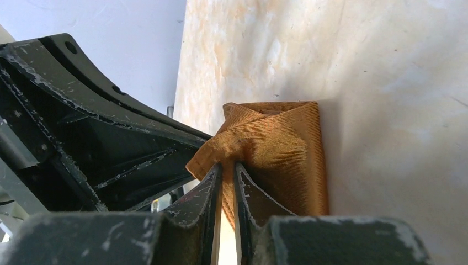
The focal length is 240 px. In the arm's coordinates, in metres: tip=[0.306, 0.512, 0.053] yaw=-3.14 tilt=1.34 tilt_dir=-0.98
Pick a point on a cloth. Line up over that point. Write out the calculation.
Cloth: at (267, 137)
Going straight down, the gripper lands at: (227, 167)
Error right in the picture ≈ 0.030 m
Error up in the picture ≈ 0.017 m
Picture right, in the arm's axes = (cos(yaw), sin(yaw)) = (cos(-3.14), sin(-3.14)) = (-1.000, -0.002)
Picture up, in the arm's axes = (-sin(yaw), cos(yaw)) = (0.002, -1.000)
Move = error right · picture right + error up · picture up = 0.030 · (-1.000, -0.002) + 0.017 · (0.002, -1.000) = (-0.030, -0.017) m
New position = tip + move = (0.306, 0.512) + (-0.030, -0.017) = (0.276, 0.495) m
Length of the move = √((-0.030)² + (-0.017)²) = 0.034 m
Lined up already (within 0.02 m)? 0.034 ≥ 0.02, so no
